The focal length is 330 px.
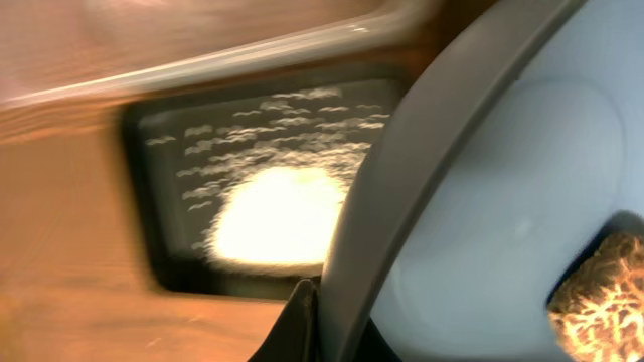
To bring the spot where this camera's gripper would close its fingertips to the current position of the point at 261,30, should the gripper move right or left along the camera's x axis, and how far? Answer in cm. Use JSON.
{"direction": "left", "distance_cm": 5.2}

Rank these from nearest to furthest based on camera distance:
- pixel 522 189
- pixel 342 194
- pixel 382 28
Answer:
pixel 522 189, pixel 382 28, pixel 342 194

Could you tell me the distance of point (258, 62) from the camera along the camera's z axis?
0.920 feet

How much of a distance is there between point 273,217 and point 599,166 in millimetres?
242

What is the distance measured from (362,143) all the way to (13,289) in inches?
21.73

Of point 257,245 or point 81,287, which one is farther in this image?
point 81,287

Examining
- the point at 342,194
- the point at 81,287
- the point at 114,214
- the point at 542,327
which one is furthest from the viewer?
the point at 81,287

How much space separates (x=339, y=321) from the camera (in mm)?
66

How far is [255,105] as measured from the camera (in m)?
0.29

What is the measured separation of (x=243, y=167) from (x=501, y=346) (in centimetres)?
24.1

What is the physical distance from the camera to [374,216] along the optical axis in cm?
6.5

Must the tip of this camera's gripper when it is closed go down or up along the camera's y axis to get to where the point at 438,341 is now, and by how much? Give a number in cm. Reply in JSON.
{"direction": "down", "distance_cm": 3.2}

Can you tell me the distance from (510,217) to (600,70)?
0.06 m

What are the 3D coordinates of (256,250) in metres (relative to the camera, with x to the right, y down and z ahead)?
(-0.068, 0.069, 0.323)

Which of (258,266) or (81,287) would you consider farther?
(81,287)

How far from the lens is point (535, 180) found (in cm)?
12.5

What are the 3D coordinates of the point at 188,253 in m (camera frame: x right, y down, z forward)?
(-0.146, 0.078, 0.350)

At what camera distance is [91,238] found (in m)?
0.40

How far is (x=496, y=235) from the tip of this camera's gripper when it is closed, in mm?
76

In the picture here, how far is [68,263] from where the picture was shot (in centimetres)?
41.9

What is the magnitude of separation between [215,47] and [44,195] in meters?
0.31

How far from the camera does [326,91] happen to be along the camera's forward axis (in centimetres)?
26.8

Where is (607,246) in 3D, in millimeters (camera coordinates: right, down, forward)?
(129, 30, 148)

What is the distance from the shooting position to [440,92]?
66 mm

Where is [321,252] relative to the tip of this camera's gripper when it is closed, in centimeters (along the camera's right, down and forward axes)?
(-0.2, 3.2, 20.6)

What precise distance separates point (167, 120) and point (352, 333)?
318mm

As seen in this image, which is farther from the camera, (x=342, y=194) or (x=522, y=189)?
(x=342, y=194)
